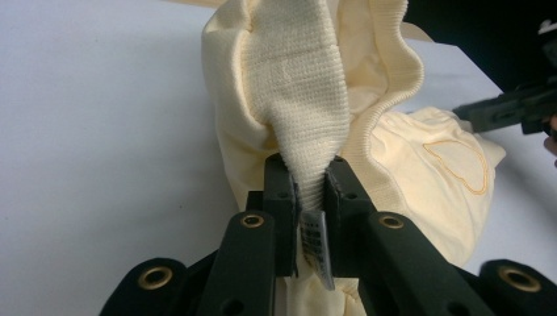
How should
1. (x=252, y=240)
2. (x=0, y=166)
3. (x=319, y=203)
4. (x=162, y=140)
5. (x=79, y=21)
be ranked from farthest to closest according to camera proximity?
(x=79, y=21)
(x=162, y=140)
(x=0, y=166)
(x=319, y=203)
(x=252, y=240)

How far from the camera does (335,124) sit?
10.4 centimetres

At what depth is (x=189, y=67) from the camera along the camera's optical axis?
218 mm

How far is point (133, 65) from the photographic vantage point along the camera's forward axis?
19.8 cm

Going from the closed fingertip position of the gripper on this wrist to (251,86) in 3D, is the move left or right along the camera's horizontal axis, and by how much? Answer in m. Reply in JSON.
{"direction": "left", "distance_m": 0.019}

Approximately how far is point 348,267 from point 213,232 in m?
0.092

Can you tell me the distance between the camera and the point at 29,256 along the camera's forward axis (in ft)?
0.386

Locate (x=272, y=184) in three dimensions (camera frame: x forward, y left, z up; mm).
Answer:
(88, 2, -8)

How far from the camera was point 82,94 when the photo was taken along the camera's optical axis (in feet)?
0.556

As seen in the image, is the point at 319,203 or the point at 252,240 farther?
the point at 319,203

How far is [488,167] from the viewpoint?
0.283 meters

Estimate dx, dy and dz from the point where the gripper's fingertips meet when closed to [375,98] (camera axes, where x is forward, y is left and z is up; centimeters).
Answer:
(4.7, -4.5, 4.1)

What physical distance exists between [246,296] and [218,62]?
79 millimetres

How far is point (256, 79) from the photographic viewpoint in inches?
3.91

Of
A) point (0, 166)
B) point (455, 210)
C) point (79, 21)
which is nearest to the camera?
point (0, 166)

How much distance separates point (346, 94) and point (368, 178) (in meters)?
0.063

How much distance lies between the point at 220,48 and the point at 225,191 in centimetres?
9.2

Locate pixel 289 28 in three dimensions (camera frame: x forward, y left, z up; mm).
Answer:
(96, -4, 44)

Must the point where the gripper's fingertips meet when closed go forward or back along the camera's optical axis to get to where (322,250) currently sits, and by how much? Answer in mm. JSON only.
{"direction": "back", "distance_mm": 28}

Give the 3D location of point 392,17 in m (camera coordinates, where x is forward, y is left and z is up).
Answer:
(0.134, -0.054, 0.066)

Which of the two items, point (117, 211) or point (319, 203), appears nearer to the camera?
point (319, 203)

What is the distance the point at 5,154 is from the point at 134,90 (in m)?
0.076

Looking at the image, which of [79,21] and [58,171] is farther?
[79,21]

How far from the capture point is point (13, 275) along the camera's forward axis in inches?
4.43

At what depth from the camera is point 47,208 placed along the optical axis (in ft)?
0.426

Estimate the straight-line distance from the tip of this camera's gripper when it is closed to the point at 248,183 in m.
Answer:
0.031

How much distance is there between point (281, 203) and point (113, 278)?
95 mm
